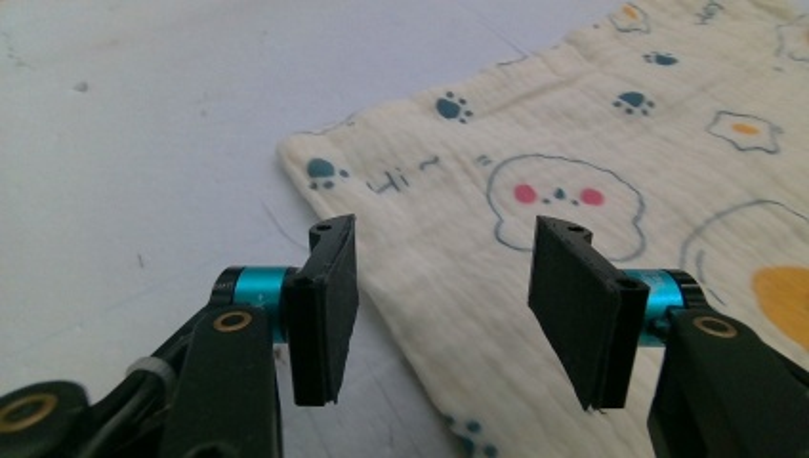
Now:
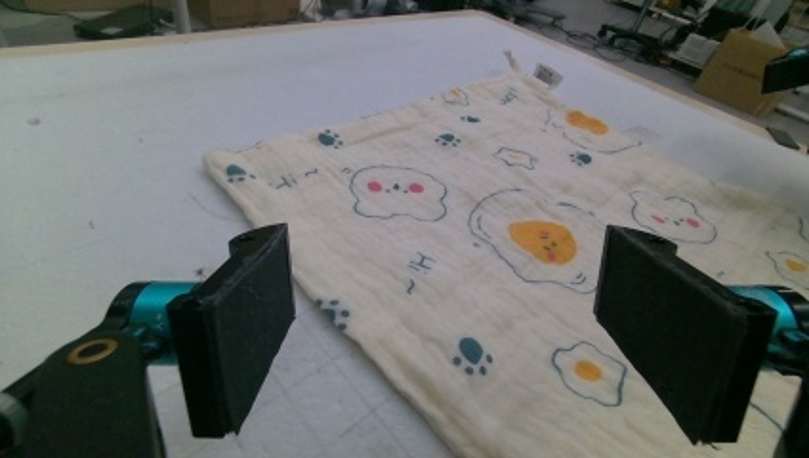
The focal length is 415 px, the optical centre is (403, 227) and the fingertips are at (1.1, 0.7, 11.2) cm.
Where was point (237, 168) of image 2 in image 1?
[322, 165]
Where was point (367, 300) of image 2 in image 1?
[523, 423]
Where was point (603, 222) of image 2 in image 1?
out of view
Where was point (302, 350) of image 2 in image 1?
out of view
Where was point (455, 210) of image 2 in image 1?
[658, 241]
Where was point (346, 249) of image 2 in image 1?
[486, 310]
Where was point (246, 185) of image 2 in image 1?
[337, 194]
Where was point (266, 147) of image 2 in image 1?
[361, 122]
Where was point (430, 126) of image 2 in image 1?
[601, 78]
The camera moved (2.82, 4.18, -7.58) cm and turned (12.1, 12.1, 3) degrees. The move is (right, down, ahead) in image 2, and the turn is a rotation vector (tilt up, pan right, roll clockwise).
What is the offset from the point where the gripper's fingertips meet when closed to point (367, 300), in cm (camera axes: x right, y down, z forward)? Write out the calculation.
Match in image 1: (523, 423)
Lens distortion: small
Corrected for the turn = (523, 423) rotated by (-12.1, -12.1, -3) degrees = (455, 527)
Shift in y = 527 - 300 = 227 px
Pixels from centre = 527 - 227 = 300 px
Depth = (focal length * move down - pixels from centre * move ahead) / shift = (415 * 4.18 - 300 * (-7.58)) / 227 = (1734.7 - (-2274)) / 227 = 4008.7 / 227 = 17.7 cm
Right of the camera = (x - centre x) * depth / focal length = (367 - 403) * 17.7 / 415 = -1.5 cm
Down from the camera = (y - centre y) * depth / focal length = (300 - 227) * 17.7 / 415 = 3.1 cm
From the fingertips = (right, down, depth) - fingertips = (-1.5, 3.1, 17.7) - (1.1, 0.7, 11.2) = (-2.6, 2.4, 6.5) cm
If I closed now, would that point be between the fingertips? no
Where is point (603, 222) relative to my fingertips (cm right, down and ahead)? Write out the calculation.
Match in image 1: out of view, so can't triangulate
Estimated depth ~ 25.3 cm
Right of the camera = (x - centre x) * depth / focal length = (603 - 403) * 25.3 / 415 = 12.2 cm
Down from the camera = (y - centre y) * depth / focal length = (222 - 227) * 25.3 / 415 = -0.3 cm
From the fingertips = (right, down, depth) - fingertips = (12.2, -0.3, 25.3) - (1.1, 0.7, 11.2) = (11.1, -1.0, 14.1) cm
If I closed now, would that point be between the fingertips? no
